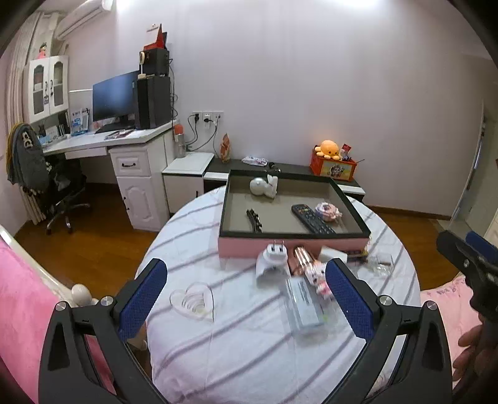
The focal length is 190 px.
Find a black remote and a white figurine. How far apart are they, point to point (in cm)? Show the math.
Black remote: at (305, 213), depth ≈ 41.2 cm
White figurine: at (258, 187), depth ≈ 46.1 cm
Offset in the image plane ≈ 11.9 cm
Depth offset = 46.1 − 41.2 = 4.9 cm
Distance = √(offset in the image plane² + depth offset²) = √(11.9² + 4.9²) = 12.9 cm
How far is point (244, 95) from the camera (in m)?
1.266
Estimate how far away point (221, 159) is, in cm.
147.7
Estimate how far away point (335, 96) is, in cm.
120.1
